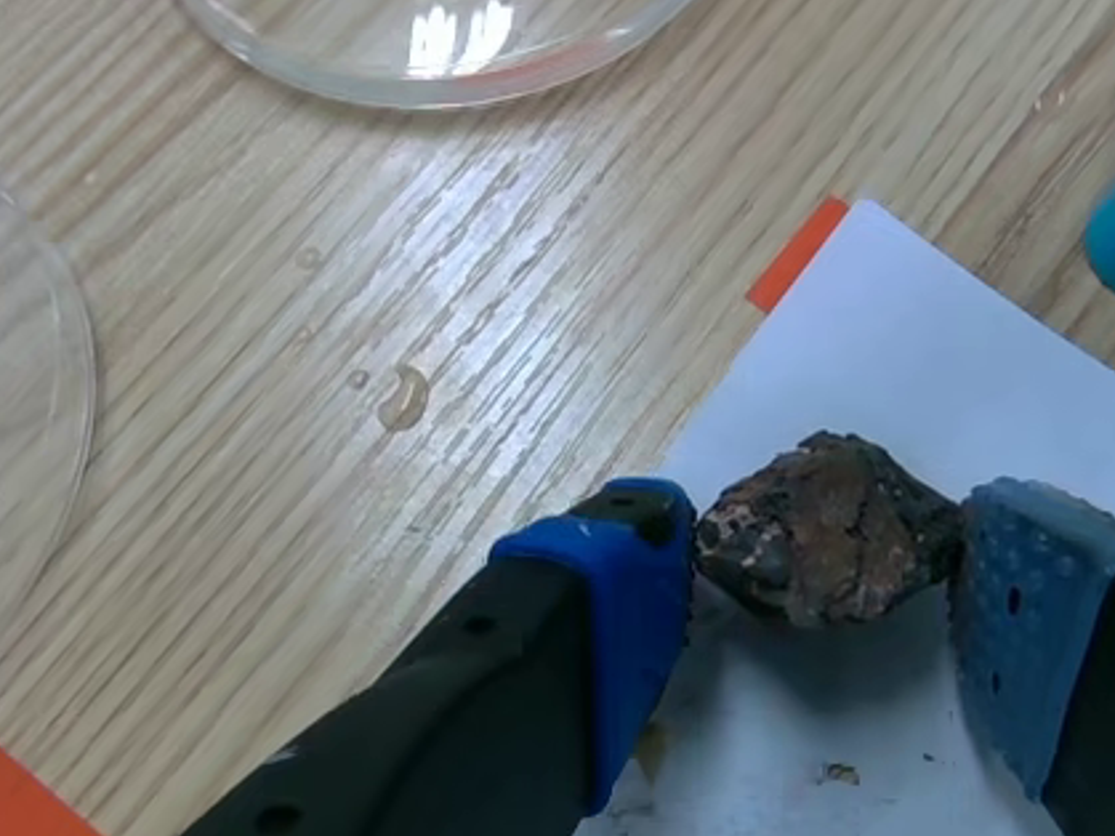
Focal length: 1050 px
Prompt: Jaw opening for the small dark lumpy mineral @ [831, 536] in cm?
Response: roughly 2.3 cm

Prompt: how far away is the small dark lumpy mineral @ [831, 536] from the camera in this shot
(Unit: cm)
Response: It's 12.1 cm away.

